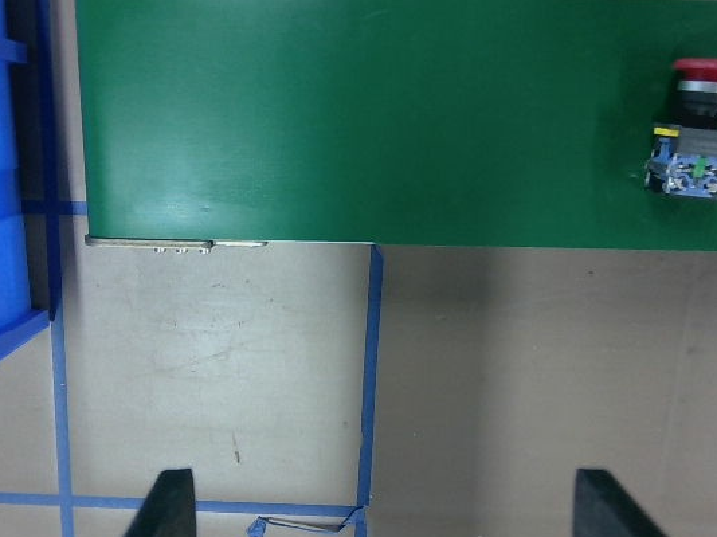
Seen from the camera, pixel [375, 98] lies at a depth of 371 mm.
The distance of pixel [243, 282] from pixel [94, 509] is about 226 mm.
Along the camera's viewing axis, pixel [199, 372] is 477 mm out.
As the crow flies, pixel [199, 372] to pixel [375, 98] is 248 mm.
